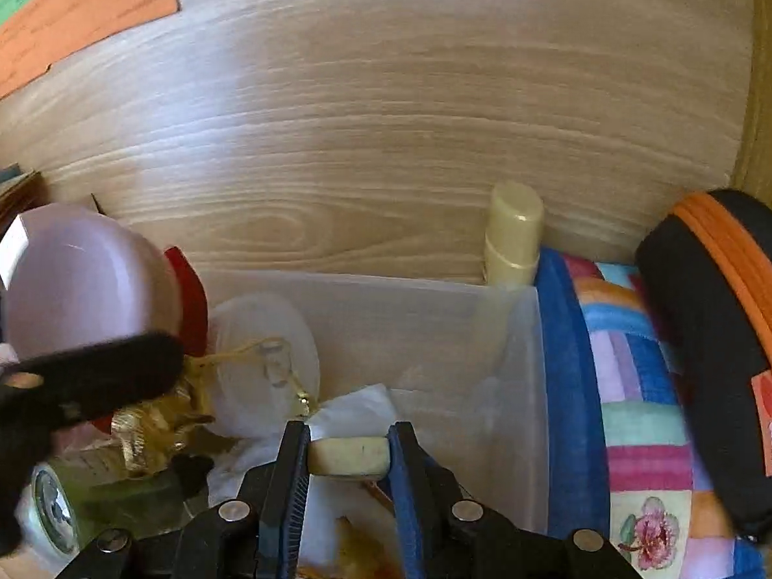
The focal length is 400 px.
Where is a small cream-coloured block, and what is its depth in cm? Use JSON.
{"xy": [351, 455], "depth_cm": 11.5}
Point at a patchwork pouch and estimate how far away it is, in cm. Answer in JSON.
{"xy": [643, 425], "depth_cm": 11.3}
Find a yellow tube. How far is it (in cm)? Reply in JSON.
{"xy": [510, 237], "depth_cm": 16.2}
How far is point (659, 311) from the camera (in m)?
0.141
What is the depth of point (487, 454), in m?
0.173
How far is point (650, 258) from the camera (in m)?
0.150
